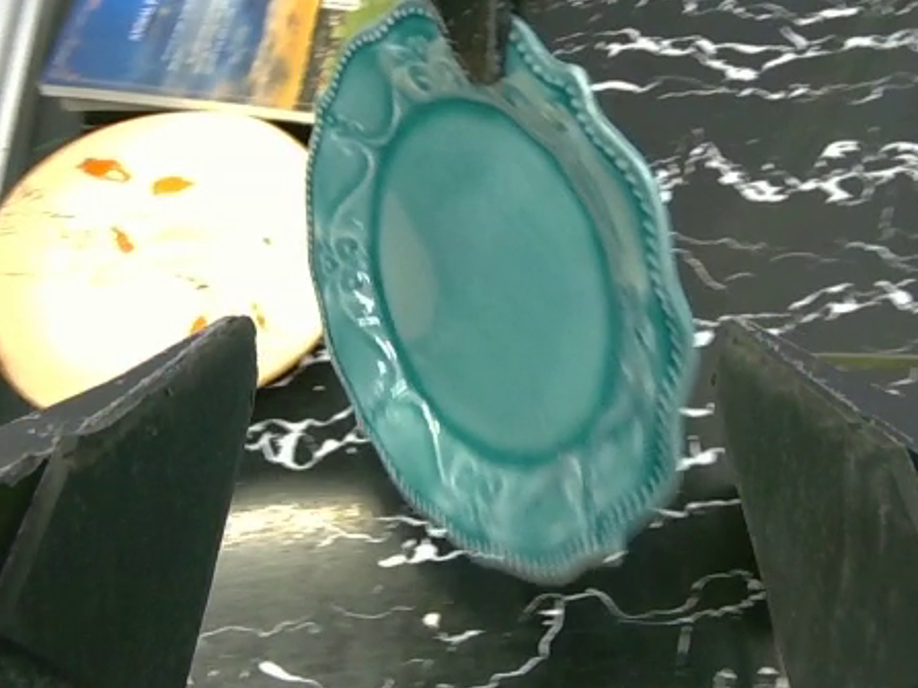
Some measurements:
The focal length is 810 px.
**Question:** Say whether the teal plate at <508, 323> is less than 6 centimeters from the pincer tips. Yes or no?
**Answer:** no

